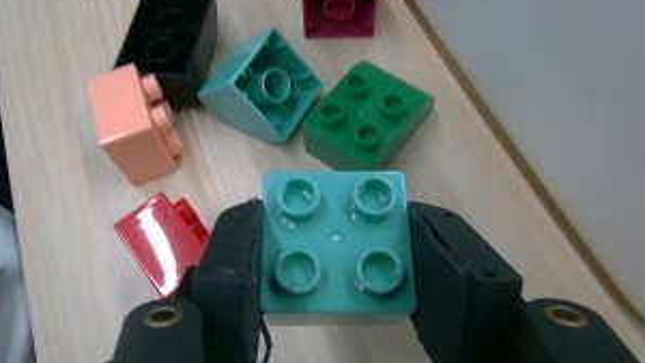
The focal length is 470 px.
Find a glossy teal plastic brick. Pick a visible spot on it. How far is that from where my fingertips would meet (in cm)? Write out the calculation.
Where the fingertips would meet: pixel (330, 244), depth ≈ 11.2 cm
Glossy teal plastic brick: pixel (334, 243), depth ≈ 10.4 cm
Ahead = object depth − fingertip depth = 10.4 − 11.2 = -0.8 cm
Right of the fingertips ≈ 0.0 cm
Down from the fingertips ≈ -0.1 cm
Total distance = √(ahead² + right² + down²) = √((-0.8)² + 0.0² + (-0.1)²) = 0.8 cm
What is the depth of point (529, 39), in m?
0.142
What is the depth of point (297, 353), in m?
0.157
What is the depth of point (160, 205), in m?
0.148
